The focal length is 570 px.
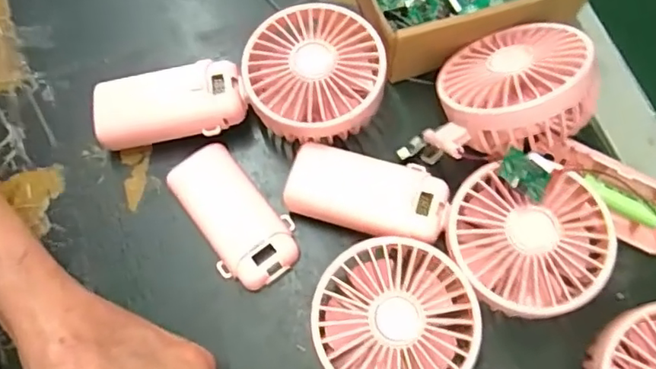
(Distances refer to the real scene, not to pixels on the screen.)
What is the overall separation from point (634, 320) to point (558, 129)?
11.2 centimetres

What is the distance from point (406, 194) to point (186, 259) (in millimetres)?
142

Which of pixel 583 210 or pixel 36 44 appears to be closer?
pixel 583 210

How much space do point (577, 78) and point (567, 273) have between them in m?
0.105

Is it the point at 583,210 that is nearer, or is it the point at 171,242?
the point at 583,210

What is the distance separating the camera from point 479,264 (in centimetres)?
30.9

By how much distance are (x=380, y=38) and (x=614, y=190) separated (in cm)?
16.8

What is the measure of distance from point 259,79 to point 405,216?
12.2 cm

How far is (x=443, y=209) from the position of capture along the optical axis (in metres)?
0.333

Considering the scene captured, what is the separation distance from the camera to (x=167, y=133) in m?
0.361

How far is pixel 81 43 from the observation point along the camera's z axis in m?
0.406

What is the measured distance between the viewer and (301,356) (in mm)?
332

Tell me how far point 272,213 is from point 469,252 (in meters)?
0.122

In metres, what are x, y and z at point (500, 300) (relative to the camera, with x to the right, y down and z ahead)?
(0.092, 0.062, 0.303)

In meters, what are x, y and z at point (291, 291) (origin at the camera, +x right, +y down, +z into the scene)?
(-0.023, 0.066, 0.349)

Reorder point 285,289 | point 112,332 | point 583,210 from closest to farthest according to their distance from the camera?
1. point 112,332
2. point 583,210
3. point 285,289

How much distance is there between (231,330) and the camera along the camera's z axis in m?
0.346

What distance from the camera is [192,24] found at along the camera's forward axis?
41.0 centimetres

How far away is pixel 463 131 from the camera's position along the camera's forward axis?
0.335 metres

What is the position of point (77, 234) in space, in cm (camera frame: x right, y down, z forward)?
(-15.9, 3.2, 35.9)

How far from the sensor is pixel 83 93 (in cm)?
39.2

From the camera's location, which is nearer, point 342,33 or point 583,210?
point 583,210

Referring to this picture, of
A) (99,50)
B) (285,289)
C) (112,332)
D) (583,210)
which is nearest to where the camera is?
(112,332)
